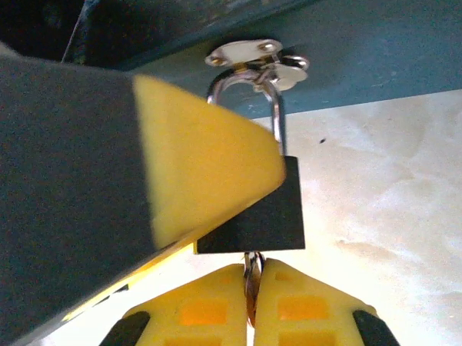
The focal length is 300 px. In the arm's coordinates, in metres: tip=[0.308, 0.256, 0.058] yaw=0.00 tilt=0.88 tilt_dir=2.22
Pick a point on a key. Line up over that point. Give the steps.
Key: at (250, 268)
Going straight down, the gripper lands at: (310, 264)
Error right in the picture ≈ 0.007 m, after correcting for the viewing angle (in raw pixels, the point is left of the landing spot)
Error up in the picture ≈ 0.004 m
Picture right, in the arm's axes = (cos(yaw), sin(yaw)) = (cos(0.00), sin(0.00)) = (1.000, 0.000)
Picture up, in the arm's axes = (-sin(yaw), cos(yaw)) = (0.000, 1.000)
Move = error right × picture right + error up × picture up = 0.007 × (1.000, 0.000) + 0.004 × (0.000, 1.000) = (0.007, 0.004) m
Goal = tip + move = (0.308, 0.256) + (0.007, 0.004) = (0.315, 0.260) m
Distance to move = √(0.007² + 0.004²) = 0.008 m
Lined up before the move (within 0.02 m)? 0.008 < 0.02, so yes
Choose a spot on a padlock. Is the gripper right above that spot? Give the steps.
Padlock: at (264, 211)
Going straight down, the gripper lands at: (310, 264)
Error right in the picture ≈ 0.017 m, after correcting for the viewing angle (in raw pixels, the point is left of the landing spot)
Error up in the picture ≈ 0.019 m
Picture right, in the arm's axes = (cos(yaw), sin(yaw)) = (cos(0.00), sin(0.00)) = (1.000, 0.000)
Picture up, in the arm's axes = (-sin(yaw), cos(yaw)) = (0.000, 1.000)
Move = error right × picture right + error up × picture up = 0.017 × (1.000, 0.000) + 0.019 × (0.000, 1.000) = (0.017, 0.019) m
Goal = tip + move = (0.308, 0.256) + (0.017, 0.019) = (0.325, 0.275) m
Distance to move = √(0.017² + 0.019²) = 0.025 m
Lined up (within 0.02 m)? 0.025 ≥ 0.02, so no
